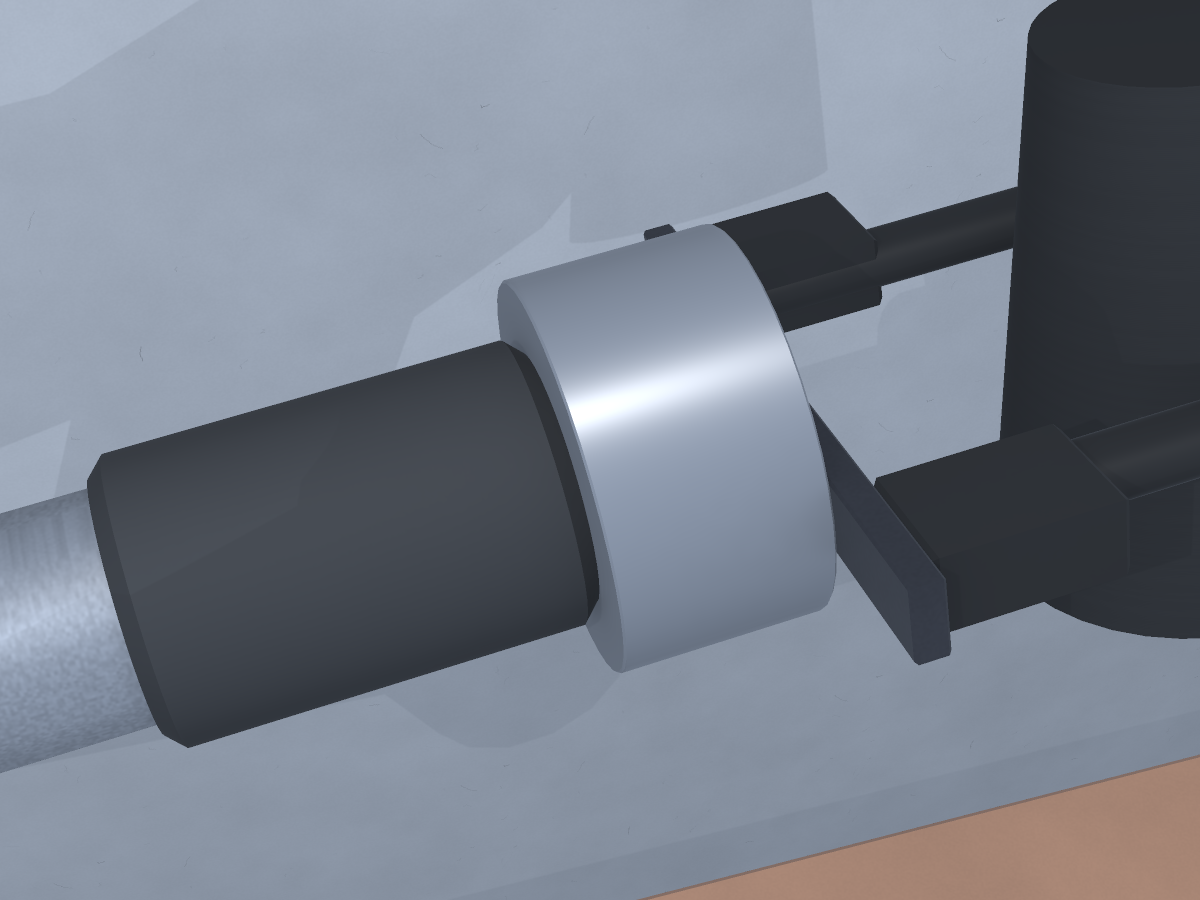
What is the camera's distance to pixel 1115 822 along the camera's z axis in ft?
1.752

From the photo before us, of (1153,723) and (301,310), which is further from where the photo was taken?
(1153,723)

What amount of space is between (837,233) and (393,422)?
10.8cm

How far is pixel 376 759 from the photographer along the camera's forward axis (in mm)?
738

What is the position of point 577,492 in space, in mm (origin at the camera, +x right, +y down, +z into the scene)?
(-4, 7, 317)

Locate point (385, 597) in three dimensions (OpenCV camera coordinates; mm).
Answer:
(-33, 23, 311)

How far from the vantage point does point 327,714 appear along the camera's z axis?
2.332 feet

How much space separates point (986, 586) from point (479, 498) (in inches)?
3.10

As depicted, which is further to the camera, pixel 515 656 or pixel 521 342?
pixel 515 656

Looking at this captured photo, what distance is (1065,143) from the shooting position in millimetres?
326

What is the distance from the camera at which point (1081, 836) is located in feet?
1.741

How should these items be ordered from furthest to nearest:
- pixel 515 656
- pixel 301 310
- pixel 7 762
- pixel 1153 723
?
pixel 1153 723 → pixel 515 656 → pixel 301 310 → pixel 7 762

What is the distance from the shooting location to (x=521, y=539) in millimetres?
314

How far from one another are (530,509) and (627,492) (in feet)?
0.055

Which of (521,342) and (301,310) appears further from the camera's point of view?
(301,310)

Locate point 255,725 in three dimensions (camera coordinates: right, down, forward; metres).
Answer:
(-0.056, 0.045, 0.325)

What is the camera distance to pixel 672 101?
1.847ft

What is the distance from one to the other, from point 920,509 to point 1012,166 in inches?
13.42

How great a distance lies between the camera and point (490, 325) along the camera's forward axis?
1.977 ft

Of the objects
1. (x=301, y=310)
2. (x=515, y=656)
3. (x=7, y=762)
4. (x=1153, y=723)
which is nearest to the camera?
(x=7, y=762)

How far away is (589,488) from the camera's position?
0.307 metres

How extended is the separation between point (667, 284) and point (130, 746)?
43.1 cm

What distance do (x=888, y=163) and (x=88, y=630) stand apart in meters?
0.359
